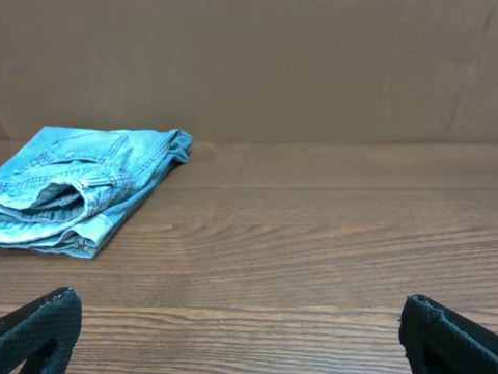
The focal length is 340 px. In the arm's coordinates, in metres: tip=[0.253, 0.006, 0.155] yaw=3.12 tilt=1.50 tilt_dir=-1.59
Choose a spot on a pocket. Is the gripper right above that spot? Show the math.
Pocket: pixel (93, 147)
Where the gripper would land: below the picture
Error right in the picture: about -0.214 m
Error up in the picture: about 0.375 m
Picture right, in the arm's axes = (cos(yaw), sin(yaw)) = (cos(3.12), sin(3.12)) = (-1.000, 0.022)
Picture up, in the arm's axes = (-sin(yaw), cos(yaw)) = (-0.022, -1.000)
Move = error right * picture right + error up * picture up = -0.214 * (-1.000, 0.022) + 0.375 * (-0.022, -1.000) = (0.206, -0.380) m
Target = tip + move = (0.253, 0.006) + (0.206, -0.380) = (0.459, -0.374) m
Length of the move = sqrt(0.206^2 + (-0.380)^2) = 0.432 m
Lined up (within 0.02 m)? 0.432 >= 0.02, so no
